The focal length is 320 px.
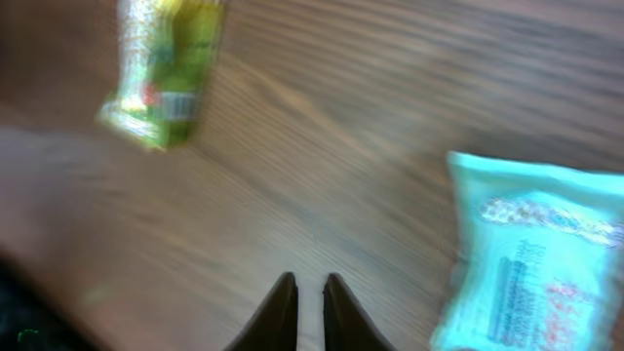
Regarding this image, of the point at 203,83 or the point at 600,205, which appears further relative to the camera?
the point at 203,83

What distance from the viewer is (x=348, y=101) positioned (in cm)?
20.7

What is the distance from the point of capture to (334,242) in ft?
0.758

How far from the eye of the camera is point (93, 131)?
12.06 inches

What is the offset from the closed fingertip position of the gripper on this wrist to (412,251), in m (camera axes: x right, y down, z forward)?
(0.069, 0.017, 0.116)

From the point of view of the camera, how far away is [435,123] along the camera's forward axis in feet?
0.624

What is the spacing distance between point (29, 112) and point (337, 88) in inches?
13.66

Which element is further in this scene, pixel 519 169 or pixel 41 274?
pixel 41 274

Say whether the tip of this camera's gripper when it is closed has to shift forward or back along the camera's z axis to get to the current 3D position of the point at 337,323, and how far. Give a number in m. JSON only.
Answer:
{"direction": "back", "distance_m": 0.031}

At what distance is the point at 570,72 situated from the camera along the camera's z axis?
0.161 meters

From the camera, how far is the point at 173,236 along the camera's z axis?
292 mm

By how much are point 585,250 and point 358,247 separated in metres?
0.126

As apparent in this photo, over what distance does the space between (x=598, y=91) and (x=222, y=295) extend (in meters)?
0.297

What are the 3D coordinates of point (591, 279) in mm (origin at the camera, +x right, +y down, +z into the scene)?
(150, 56, 166)

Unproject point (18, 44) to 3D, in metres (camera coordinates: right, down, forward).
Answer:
(-0.300, -0.134, 0.323)

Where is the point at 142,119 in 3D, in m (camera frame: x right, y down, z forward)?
(-0.114, -0.037, 0.215)

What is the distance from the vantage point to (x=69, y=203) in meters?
0.343

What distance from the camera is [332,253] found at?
233 millimetres

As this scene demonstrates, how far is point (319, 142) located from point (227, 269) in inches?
5.57

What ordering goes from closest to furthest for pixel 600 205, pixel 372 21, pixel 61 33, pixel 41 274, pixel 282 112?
pixel 600 205
pixel 372 21
pixel 282 112
pixel 61 33
pixel 41 274

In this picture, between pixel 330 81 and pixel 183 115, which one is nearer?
pixel 330 81

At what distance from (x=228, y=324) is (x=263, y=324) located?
0.256m

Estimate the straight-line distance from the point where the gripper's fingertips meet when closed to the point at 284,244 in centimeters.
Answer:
15.6

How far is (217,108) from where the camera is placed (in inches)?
9.70

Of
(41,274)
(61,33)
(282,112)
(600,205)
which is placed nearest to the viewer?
(600,205)

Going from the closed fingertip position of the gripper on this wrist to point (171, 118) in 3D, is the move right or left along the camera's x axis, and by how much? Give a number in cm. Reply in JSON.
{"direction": "left", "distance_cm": 9.8}

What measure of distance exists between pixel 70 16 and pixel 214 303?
0.295m
